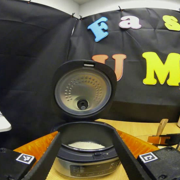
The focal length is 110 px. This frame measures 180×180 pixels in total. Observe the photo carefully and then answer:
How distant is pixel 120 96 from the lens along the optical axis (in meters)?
0.78

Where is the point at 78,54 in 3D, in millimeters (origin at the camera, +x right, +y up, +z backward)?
(-119, 415, -1006)

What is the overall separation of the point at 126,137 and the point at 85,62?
0.766ft

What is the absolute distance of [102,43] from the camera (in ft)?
2.90

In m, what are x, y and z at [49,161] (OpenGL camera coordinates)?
(-0.042, -0.086, -0.077)

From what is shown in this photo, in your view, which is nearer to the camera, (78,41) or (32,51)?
(32,51)

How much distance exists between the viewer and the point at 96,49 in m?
0.91

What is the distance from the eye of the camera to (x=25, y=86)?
0.77m

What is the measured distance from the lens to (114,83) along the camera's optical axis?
1.079ft

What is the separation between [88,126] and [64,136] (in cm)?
10.4

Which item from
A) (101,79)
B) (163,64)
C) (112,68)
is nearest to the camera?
(101,79)

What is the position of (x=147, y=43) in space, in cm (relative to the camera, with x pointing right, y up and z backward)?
(47.3, 43.0, -66.3)

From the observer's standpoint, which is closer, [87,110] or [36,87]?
[87,110]

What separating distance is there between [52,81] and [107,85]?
0.17 meters

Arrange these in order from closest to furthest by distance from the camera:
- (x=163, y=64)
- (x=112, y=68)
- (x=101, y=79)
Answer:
1. (x=101, y=79)
2. (x=163, y=64)
3. (x=112, y=68)

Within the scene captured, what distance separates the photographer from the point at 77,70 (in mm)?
289

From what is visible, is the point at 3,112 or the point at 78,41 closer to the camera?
the point at 3,112

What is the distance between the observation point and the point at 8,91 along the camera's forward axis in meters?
0.67

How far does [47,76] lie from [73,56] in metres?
0.37

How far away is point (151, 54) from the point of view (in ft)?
2.13

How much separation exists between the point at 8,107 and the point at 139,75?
3.670 feet

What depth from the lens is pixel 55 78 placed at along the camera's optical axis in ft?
0.92

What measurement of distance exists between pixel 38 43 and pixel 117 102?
0.93m
